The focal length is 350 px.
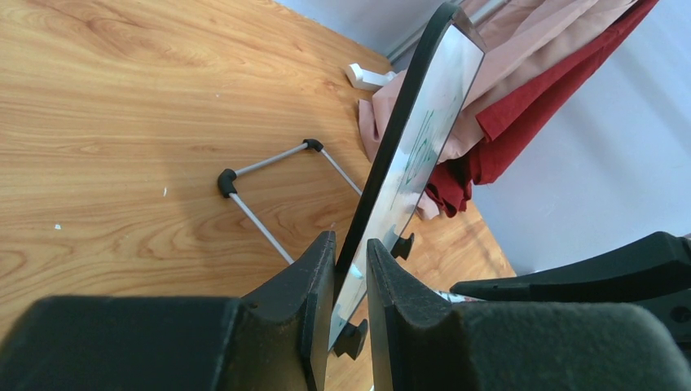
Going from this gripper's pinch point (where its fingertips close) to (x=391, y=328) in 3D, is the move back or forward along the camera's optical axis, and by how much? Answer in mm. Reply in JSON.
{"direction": "back", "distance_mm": 89}

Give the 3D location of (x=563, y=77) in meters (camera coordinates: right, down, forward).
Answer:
(0.266, -0.152, 0.437)

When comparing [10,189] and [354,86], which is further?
[354,86]

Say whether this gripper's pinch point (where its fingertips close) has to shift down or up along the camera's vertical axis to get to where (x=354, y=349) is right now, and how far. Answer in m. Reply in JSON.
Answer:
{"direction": "down", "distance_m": 0.092}

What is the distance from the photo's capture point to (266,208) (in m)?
0.296

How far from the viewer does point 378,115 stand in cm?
50.7

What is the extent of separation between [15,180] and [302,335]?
196 millimetres

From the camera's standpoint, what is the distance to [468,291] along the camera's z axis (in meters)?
0.224

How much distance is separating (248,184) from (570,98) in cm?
72.0

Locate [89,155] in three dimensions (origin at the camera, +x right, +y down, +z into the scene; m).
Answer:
(-0.156, -0.026, 0.206)

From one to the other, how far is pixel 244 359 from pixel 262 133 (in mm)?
320

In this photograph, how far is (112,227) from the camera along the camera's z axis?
0.196 m

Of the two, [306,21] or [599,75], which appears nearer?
[306,21]

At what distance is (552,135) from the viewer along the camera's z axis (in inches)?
29.61

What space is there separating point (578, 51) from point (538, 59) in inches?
1.74

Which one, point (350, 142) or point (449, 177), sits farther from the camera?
point (449, 177)

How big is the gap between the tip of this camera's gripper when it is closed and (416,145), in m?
0.052

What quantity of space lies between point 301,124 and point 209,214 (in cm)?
18.8

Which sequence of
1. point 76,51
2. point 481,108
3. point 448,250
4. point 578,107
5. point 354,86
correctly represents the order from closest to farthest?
point 76,51
point 481,108
point 448,250
point 354,86
point 578,107

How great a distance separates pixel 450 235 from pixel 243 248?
405 millimetres

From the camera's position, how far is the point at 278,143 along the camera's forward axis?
35.3cm

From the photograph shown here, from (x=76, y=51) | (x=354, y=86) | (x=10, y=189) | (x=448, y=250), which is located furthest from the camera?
(x=354, y=86)

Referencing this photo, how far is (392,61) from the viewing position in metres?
0.854

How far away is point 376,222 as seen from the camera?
5.83 inches

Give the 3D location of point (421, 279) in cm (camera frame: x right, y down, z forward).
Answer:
(8.7, 10.0, 43.6)

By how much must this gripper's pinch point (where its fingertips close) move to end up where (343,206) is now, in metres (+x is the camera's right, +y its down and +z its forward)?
(-0.008, -0.010, 0.235)

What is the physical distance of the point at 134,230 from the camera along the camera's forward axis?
0.671 feet
